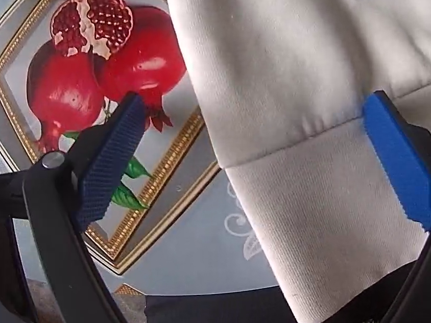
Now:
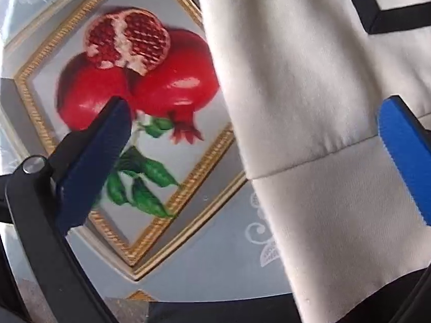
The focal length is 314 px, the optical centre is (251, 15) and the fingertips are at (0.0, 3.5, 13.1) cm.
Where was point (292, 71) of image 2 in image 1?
[264, 44]
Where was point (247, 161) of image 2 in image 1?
[218, 148]
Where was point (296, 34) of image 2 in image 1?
[269, 1]
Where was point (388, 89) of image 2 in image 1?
[378, 58]
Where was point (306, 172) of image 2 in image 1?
[282, 159]
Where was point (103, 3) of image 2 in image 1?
out of view
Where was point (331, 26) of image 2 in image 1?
out of view
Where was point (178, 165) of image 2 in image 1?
[148, 153]
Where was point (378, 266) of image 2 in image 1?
[376, 254]
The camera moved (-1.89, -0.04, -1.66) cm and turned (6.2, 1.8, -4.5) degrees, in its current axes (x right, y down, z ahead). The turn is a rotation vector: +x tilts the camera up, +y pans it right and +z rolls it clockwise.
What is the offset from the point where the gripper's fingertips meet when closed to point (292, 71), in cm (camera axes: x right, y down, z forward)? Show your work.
Match in image 1: (264, 44)
Lens distortion: small
With the camera's turn undone = (264, 44) rotated by (-6.2, -1.8, 4.5) degrees = (251, 79)
Parallax in x = 251 - 292 = -41 px
Pixels from centre = 251 - 251 = 0 px
Depth = (focal length * move right - pixels from centre * move ahead) / parallax = (314 * (-1.89) - 0 * (-1.66)) / (-41) = (-593.46 - 0) / (-41) = -593.46 / (-41) = 14.5 cm
Right of the camera = (x - centre x) * depth / focal length = (292 - 251) * 14.5 / 314 = 1.9 cm
Down from the camera = (y - centre y) * depth / focal length = (71 - 15) * 14.5 / 314 = 2.6 cm
From the fingertips = (right, down, depth) - fingertips = (1.9, 2.6, 14.5) - (0.0, 3.5, 13.1) = (1.9, -0.9, 1.4) cm
Between the fingers? no
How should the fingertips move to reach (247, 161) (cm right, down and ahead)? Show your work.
Match in image 1: (218, 148)
Lens distortion: large, but it mostly cancels out here
With the camera's turn undone = (218, 148) rotated by (-6.2, -1.8, 4.5) degrees = (194, 187)
Parallax in x = 194 - 247 = -53 px
Pixels from centre = 194 - 251 = -57 px
Depth = (focal length * move right - pixels from centre * move ahead) / parallax = (314 * (-1.89) - (-57) * (-1.66)) / (-53) = (-593.46 - 94.62) / (-53) = -688.08 / (-53) = 13.0 cm
Right of the camera ~ -0.2 cm
Down from the camera ~ 6.5 cm
From the fingertips = (right, down, depth) - fingertips = (-0.2, 6.5, 13.0) - (0.0, 3.5, 13.1) = (-0.2, 3.0, -0.1) cm
Between the fingers? no
